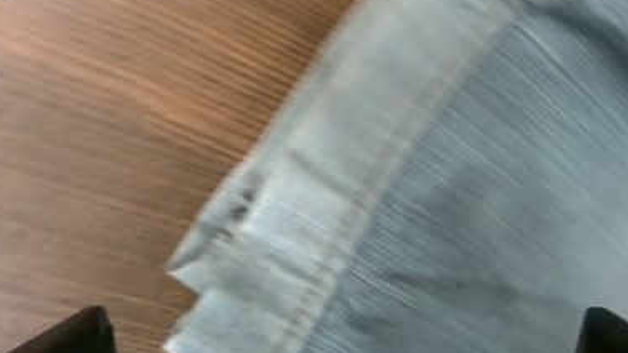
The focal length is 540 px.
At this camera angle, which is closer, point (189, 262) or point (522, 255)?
point (189, 262)

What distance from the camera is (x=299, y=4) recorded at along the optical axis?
173 mm

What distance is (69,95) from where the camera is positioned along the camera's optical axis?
17.0cm

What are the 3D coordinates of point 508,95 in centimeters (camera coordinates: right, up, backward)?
(7.1, 3.0, -19.2)

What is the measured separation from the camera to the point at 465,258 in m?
0.206

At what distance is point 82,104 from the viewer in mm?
171

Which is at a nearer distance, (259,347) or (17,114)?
(17,114)

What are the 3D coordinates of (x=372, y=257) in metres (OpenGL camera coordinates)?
(0.022, -0.029, -0.199)

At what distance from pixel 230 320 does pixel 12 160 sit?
0.087 m

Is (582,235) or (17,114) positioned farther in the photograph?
(582,235)

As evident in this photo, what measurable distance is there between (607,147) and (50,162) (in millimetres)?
200

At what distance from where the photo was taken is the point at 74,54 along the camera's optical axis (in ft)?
0.548

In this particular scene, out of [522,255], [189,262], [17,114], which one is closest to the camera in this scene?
[17,114]

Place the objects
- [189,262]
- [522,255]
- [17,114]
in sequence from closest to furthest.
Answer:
1. [17,114]
2. [189,262]
3. [522,255]

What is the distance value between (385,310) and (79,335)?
136 millimetres

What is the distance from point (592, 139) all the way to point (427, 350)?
0.105 metres

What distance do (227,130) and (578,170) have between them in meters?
0.135

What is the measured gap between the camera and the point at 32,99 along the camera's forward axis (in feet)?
0.552

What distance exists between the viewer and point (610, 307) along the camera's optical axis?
0.736ft

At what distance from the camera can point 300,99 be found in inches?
7.12

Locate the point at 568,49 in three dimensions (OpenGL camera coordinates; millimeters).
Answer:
(94, 47, -191)

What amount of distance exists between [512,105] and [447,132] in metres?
0.027

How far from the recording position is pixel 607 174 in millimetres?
208
